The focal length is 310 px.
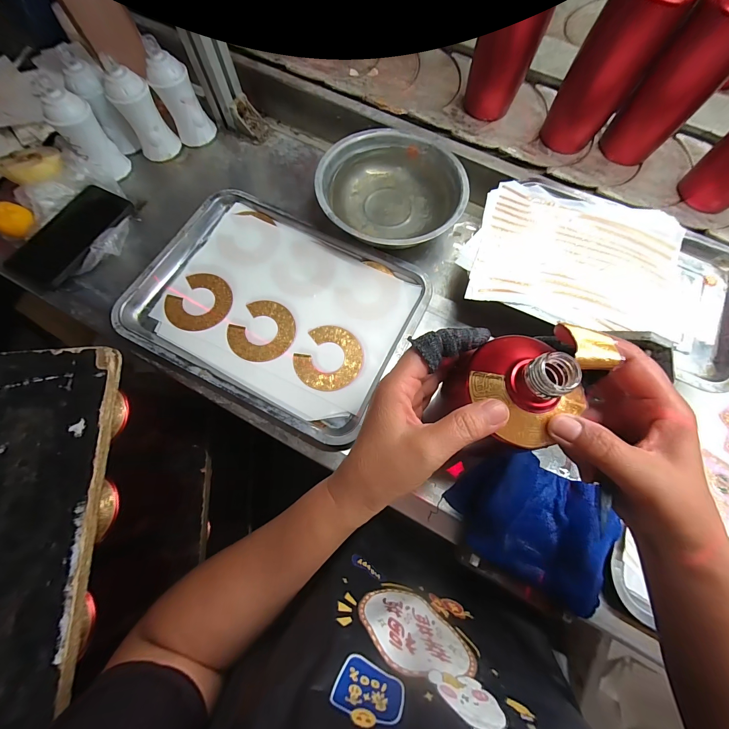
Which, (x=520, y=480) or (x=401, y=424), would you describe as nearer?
(x=401, y=424)

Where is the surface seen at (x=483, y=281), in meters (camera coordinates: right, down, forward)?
(0.139, -0.097, 0.367)

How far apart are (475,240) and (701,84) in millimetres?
333

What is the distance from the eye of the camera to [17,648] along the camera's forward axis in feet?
0.776

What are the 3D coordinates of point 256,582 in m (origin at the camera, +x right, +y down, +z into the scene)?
(-0.079, 0.160, 0.229)

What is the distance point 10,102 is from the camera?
50.9 cm

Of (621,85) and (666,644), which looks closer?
(666,644)

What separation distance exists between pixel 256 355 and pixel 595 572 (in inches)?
16.47

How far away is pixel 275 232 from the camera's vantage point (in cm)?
44.5

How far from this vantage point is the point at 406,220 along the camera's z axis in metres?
0.454

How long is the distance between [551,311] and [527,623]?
367mm

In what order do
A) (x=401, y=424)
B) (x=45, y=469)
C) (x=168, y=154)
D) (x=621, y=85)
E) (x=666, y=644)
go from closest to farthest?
(x=401, y=424), (x=666, y=644), (x=45, y=469), (x=621, y=85), (x=168, y=154)

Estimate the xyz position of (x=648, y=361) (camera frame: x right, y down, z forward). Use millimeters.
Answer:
(176, -2, 194)

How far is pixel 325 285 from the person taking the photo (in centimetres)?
42.2

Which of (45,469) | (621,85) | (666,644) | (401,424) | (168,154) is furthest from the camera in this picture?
(168,154)

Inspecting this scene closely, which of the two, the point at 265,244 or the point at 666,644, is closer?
the point at 666,644

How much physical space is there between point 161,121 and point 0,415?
0.455m

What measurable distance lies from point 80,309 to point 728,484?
0.799 m

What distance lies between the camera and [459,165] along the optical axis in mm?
436

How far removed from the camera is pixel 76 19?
1.350ft

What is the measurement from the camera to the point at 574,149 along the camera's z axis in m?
0.477

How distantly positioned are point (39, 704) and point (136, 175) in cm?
61.3

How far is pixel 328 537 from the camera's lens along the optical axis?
22.2 centimetres
